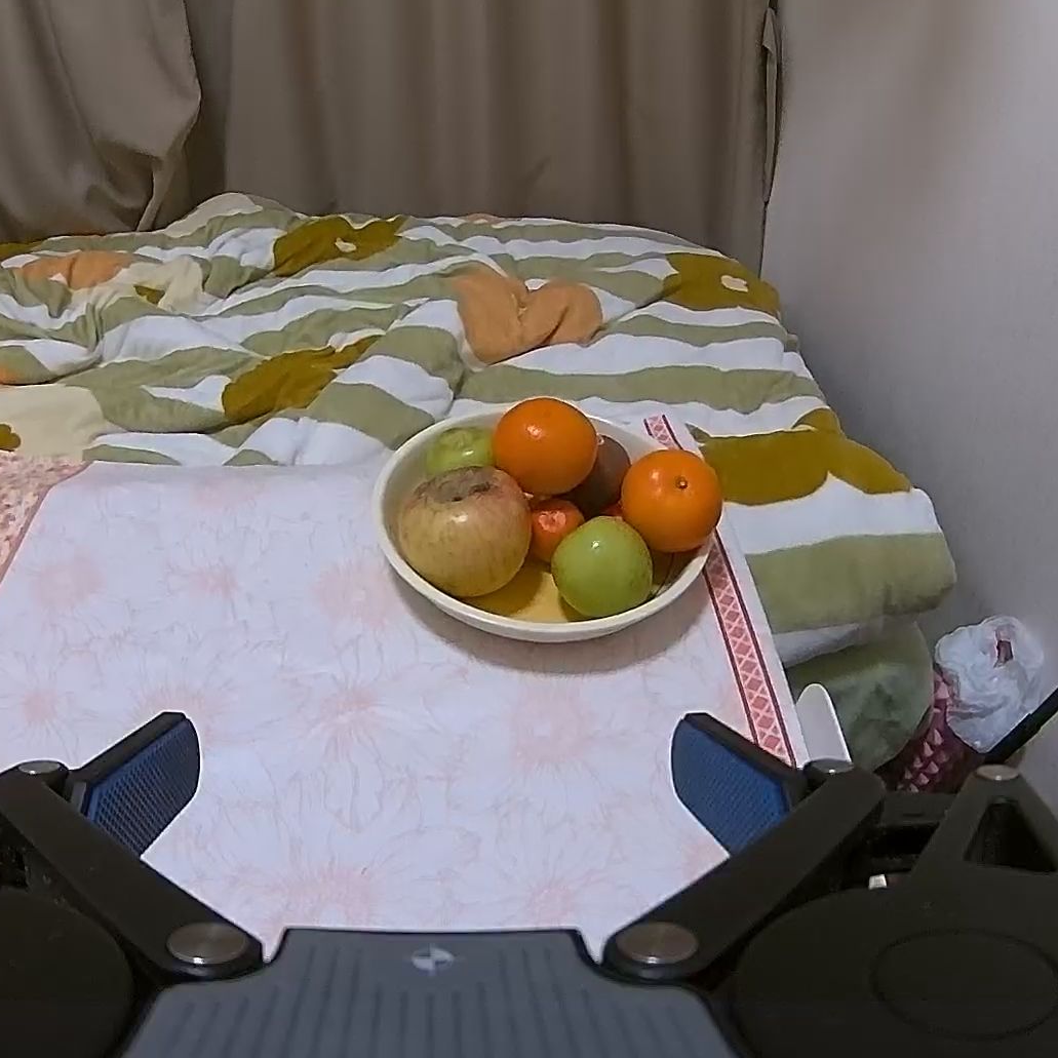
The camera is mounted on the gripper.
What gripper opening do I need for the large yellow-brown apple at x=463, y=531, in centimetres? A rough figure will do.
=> About 7 centimetres
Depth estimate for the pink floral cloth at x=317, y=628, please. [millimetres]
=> About 425 millimetres
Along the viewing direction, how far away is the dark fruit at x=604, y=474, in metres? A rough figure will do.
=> About 0.46 metres
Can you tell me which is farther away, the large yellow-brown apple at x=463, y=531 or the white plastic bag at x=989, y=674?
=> The white plastic bag
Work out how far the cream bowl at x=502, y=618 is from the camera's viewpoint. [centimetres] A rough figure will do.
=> About 38 centimetres
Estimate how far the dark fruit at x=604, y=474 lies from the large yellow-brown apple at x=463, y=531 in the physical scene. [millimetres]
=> About 115 millimetres
